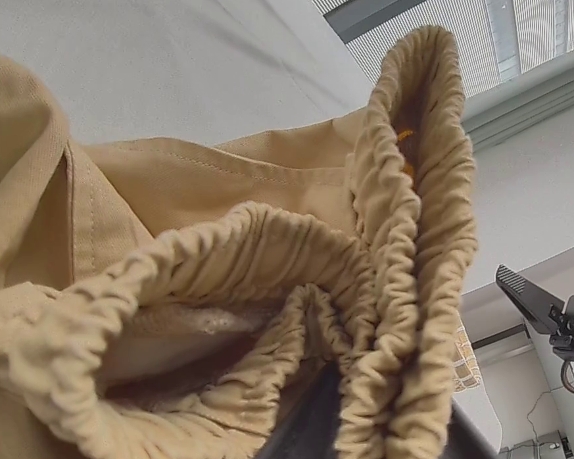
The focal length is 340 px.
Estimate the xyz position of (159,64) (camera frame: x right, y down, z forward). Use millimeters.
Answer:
(-114, -136, 270)

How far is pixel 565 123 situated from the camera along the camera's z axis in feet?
4.85

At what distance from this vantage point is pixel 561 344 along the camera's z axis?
7.46 inches

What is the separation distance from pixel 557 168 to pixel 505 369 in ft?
4.60

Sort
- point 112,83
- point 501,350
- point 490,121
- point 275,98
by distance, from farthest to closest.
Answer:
point 501,350
point 490,121
point 275,98
point 112,83

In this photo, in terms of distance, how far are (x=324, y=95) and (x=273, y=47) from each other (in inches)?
7.08

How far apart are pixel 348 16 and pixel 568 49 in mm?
1251

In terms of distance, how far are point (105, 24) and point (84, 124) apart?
9.8cm

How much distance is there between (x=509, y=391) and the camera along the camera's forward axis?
190.1cm

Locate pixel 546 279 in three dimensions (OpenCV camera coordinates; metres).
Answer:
(1.550, 0.353, 1.687)

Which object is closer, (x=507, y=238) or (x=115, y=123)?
(x=115, y=123)

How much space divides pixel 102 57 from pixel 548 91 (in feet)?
6.54

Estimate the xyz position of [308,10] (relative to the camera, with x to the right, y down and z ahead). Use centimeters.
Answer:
(3.5, -60.9, 84.1)

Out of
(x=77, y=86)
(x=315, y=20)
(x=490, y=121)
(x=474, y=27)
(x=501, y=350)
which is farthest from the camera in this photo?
(x=501, y=350)

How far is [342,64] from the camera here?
3.184ft

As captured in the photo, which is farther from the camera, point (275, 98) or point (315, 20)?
point (315, 20)

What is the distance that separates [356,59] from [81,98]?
1327 millimetres

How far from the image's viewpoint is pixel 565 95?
54.12 inches

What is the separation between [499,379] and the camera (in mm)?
1952

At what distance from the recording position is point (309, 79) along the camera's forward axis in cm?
59.6

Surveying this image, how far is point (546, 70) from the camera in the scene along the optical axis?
127.5cm

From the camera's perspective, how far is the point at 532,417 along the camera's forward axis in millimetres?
1783
